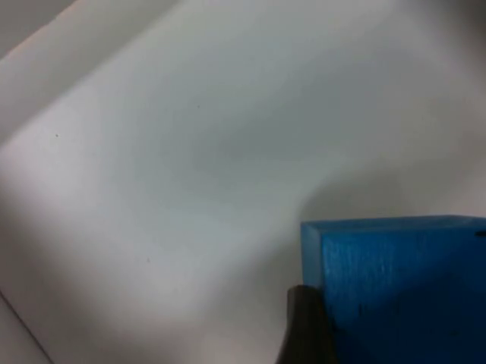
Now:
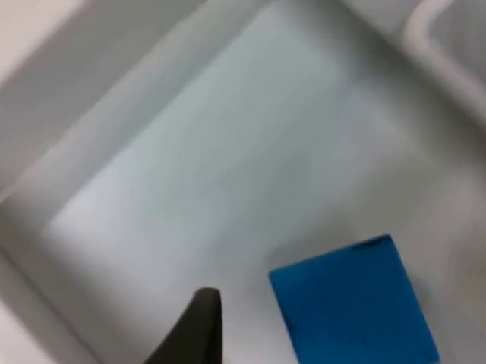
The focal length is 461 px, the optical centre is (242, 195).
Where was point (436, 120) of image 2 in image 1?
out of view
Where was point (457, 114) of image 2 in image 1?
out of view
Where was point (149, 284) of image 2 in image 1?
[122, 253]
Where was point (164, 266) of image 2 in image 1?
[143, 231]
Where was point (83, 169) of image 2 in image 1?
[45, 95]
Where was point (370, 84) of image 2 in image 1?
[429, 20]
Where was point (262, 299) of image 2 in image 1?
[268, 284]
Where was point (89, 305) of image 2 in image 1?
[39, 274]
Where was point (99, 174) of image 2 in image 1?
[67, 103]
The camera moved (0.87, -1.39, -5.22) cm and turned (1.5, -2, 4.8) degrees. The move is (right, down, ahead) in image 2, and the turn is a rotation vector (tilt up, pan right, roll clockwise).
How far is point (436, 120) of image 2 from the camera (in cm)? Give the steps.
In image 1: out of view, so can't triangulate
Depth by eye ~ 22.5 cm
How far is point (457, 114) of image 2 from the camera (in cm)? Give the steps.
In image 1: out of view, so can't triangulate
Depth by eye ~ 22.2 cm
